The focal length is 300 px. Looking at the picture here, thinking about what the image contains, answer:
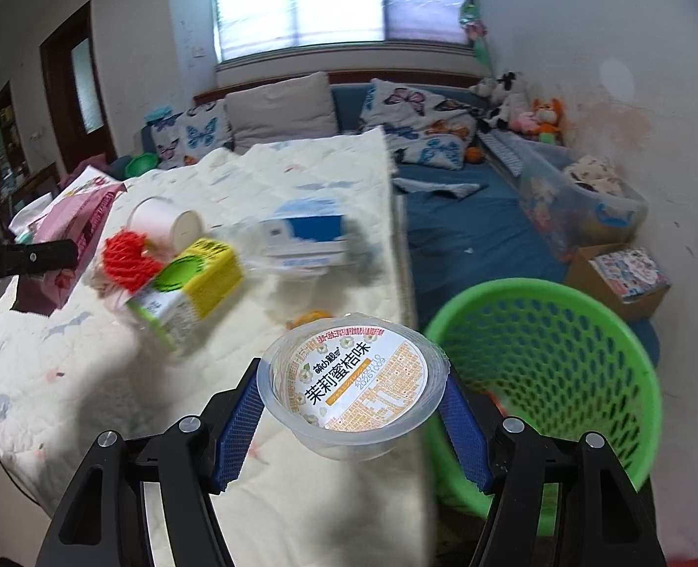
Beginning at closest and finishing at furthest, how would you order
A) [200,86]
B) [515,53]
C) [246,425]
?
[246,425] → [515,53] → [200,86]

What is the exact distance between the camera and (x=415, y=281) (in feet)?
2.364

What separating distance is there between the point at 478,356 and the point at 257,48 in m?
2.626

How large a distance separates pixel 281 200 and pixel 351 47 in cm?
209.8

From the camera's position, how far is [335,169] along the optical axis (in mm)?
465

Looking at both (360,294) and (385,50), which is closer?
(360,294)

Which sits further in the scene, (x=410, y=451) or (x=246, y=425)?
(x=410, y=451)

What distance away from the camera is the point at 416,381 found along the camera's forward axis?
0.335 ft

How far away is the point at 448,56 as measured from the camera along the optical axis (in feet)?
5.479

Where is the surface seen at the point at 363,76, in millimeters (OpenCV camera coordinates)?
(88, -1285, 1567)

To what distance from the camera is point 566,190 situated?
0.630m

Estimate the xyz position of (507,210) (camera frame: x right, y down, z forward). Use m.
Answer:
(0.555, -0.255, 0.940)

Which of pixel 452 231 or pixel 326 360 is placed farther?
pixel 452 231

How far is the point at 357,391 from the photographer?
105 millimetres

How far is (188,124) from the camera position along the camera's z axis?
140.5cm

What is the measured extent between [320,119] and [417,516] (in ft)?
5.250

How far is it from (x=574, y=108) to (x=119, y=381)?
1472 mm

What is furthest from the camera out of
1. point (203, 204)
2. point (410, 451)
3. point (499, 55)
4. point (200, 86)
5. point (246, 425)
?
point (200, 86)

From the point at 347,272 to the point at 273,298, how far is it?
69mm

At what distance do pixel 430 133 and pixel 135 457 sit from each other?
1.543 m

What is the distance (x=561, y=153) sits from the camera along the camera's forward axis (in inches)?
32.79

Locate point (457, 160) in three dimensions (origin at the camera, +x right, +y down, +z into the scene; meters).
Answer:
(0.502, -0.573, 1.264)

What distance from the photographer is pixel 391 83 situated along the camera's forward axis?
1.307 m
